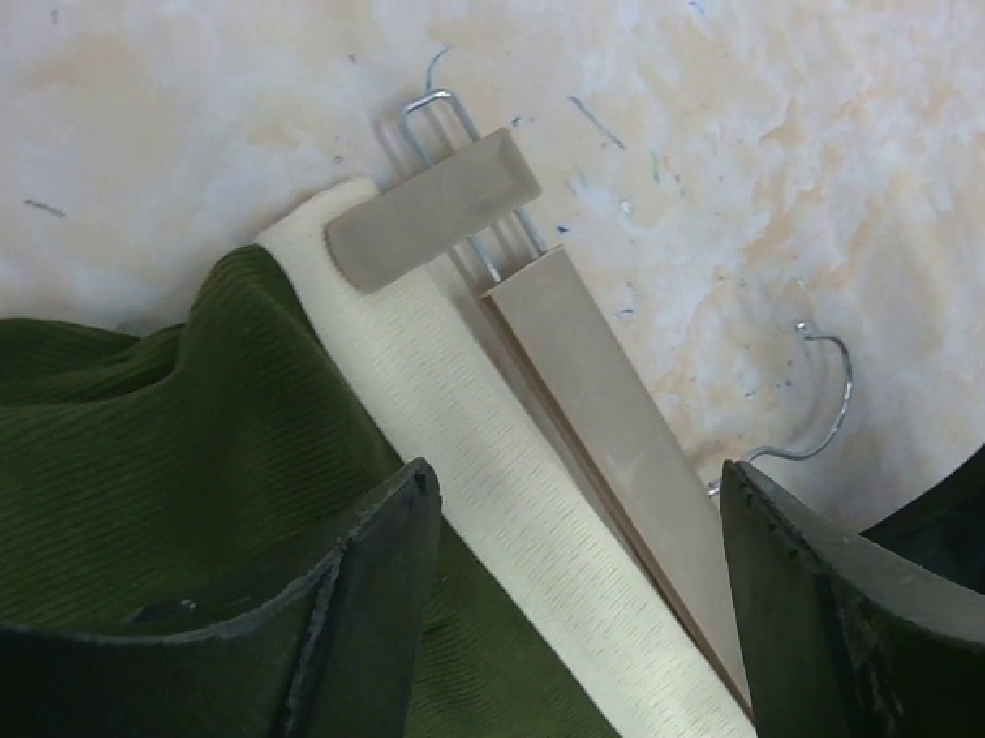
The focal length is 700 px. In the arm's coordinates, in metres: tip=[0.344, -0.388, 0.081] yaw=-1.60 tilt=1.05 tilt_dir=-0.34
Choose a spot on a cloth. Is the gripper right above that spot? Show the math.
Cloth: pixel (432, 390)
Spot straight below the gripper: (478, 474)
Offset right in the picture ≈ -0.015 m
Offset up in the picture ≈ 0.024 m
Picture right, in the arm's axes = (cos(yaw), sin(yaw)) = (cos(-1.60), sin(-1.60)) = (-0.029, -1.000)
Picture up, in the arm's axes = (-sin(yaw), cos(yaw)) = (1.000, -0.029)
Move = offset right * picture right + offset up * picture up = -0.015 * (-0.029, -1.000) + 0.024 * (1.000, -0.029) = (0.024, 0.014) m
Target = tip + move = (0.344, -0.388) + (0.024, 0.014) = (0.368, -0.374) m
Length of the move = sqrt(0.024^2 + 0.014^2) = 0.028 m
Lined up (within 0.02 m)? 0.028 >= 0.02, so no
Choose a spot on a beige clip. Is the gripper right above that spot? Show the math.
Beige clip: pixel (408, 226)
Spot straight below the gripper: (478, 474)
Offset right in the picture ≈ -0.026 m
Offset up in the picture ≈ 0.066 m
Picture right, in the arm's axes = (cos(yaw), sin(yaw)) = (cos(-1.60), sin(-1.60)) = (-0.029, -1.000)
Picture up, in the arm's axes = (-sin(yaw), cos(yaw)) = (1.000, -0.029)
Move = offset right * picture right + offset up * picture up = -0.026 * (-0.029, -1.000) + 0.066 * (1.000, -0.029) = (0.067, 0.024) m
Target = tip + move = (0.344, -0.388) + (0.067, 0.024) = (0.411, -0.364) m
Length of the move = sqrt(0.067^2 + 0.024^2) = 0.071 m
Lined up (within 0.02 m)? 0.071 >= 0.02, so no
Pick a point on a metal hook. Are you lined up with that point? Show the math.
Metal hook: pixel (808, 333)
Spot straight below the gripper: (478, 474)
Offset right in the picture ≈ 0.136 m
Offset up in the picture ≈ 0.054 m
Picture right, in the arm's axes = (cos(yaw), sin(yaw)) = (cos(-1.60), sin(-1.60)) = (-0.029, -1.000)
Picture up, in the arm's axes = (-sin(yaw), cos(yaw)) = (1.000, -0.029)
Move = offset right * picture right + offset up * picture up = 0.136 * (-0.029, -1.000) + 0.054 * (1.000, -0.029) = (0.050, -0.138) m
Target = tip + move = (0.344, -0.388) + (0.050, -0.138) = (0.394, -0.526) m
Length of the move = sqrt(0.050^2 + (-0.138)^2) = 0.147 m
Lined up (within 0.02 m)? 0.147 >= 0.02, so no
